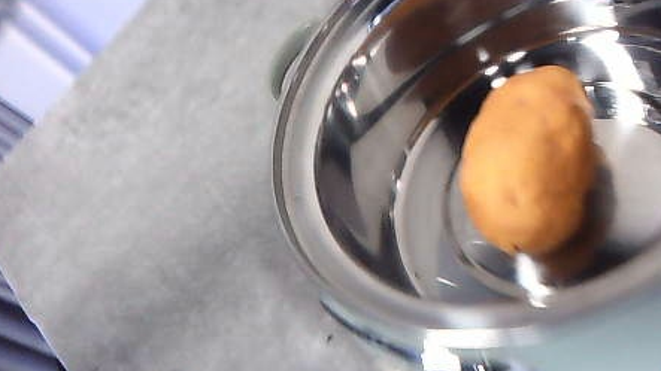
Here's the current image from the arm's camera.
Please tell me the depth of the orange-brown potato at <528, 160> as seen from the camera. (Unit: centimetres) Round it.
30 cm

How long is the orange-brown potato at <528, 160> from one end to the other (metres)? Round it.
0.09 m

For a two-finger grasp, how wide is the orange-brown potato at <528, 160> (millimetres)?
64 mm

